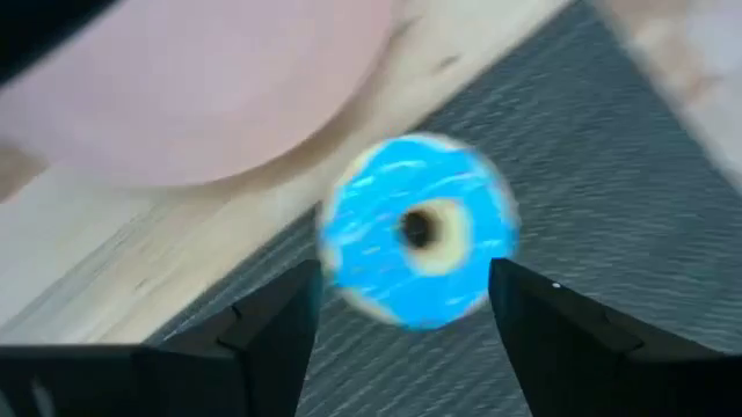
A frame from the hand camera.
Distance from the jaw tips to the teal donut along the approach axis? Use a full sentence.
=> Looking down the gripper's axis, the fingertips are behind the teal donut by 5.0 centimetres.
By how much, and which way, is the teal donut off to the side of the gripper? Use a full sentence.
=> For the fingers to line up with the teal donut, the hand should shift 0.8 centimetres right.
